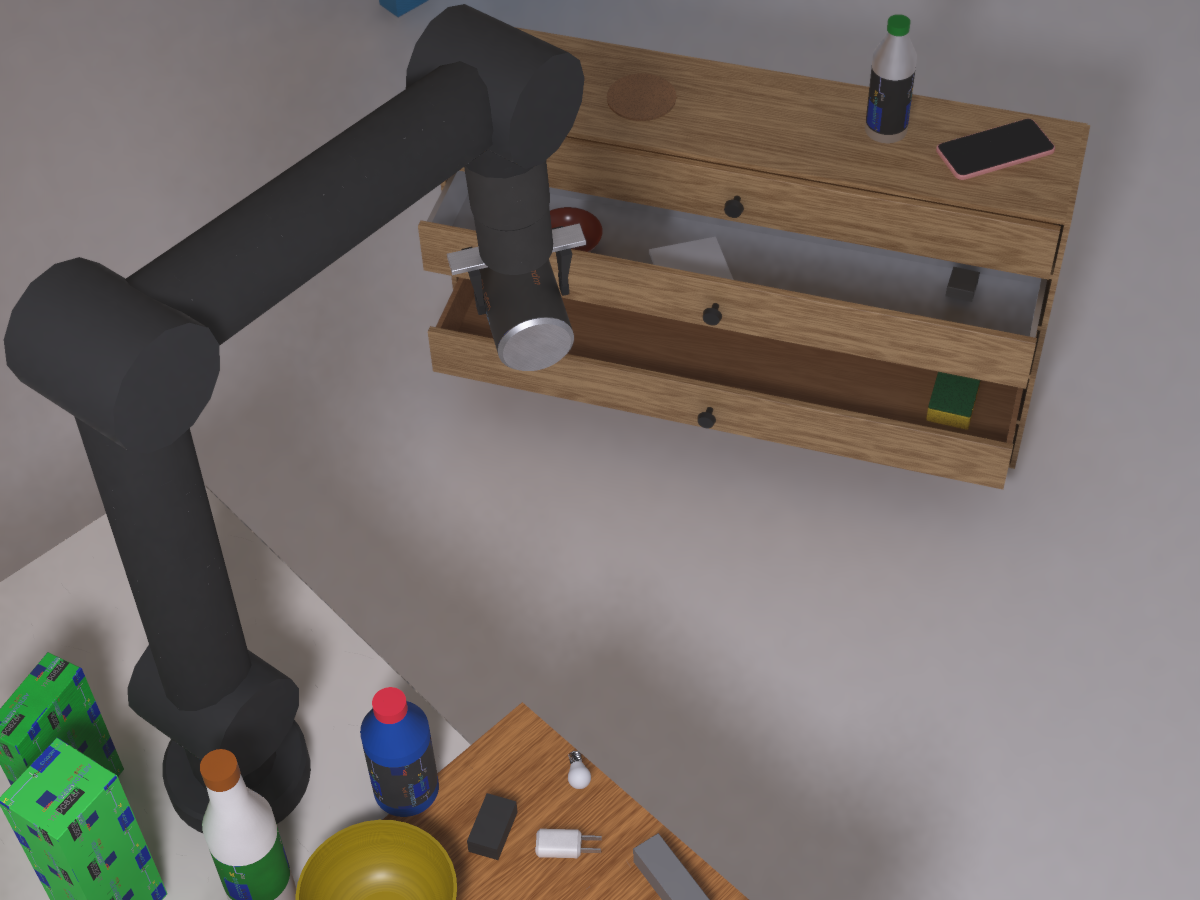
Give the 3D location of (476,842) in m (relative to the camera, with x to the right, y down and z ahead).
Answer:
(-0.112, 0.356, 1.736)

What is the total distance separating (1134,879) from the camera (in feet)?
8.208

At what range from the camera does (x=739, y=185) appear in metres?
2.649

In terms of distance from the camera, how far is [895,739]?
264.4 centimetres

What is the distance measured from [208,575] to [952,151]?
144.6 cm

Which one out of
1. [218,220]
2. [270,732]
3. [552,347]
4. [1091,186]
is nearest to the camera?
[218,220]

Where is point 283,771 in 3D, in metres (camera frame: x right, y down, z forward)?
(-0.293, 0.298, 1.773)

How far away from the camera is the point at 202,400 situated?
1.386m

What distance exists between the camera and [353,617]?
2.796 meters

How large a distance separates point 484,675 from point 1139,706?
919 mm

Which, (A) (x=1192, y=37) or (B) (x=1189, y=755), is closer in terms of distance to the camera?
(B) (x=1189, y=755)

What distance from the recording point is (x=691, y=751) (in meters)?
2.639

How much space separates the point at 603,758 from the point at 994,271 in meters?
0.893

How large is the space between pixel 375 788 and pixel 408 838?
67 mm

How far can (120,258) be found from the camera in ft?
10.776

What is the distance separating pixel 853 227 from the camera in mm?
2647

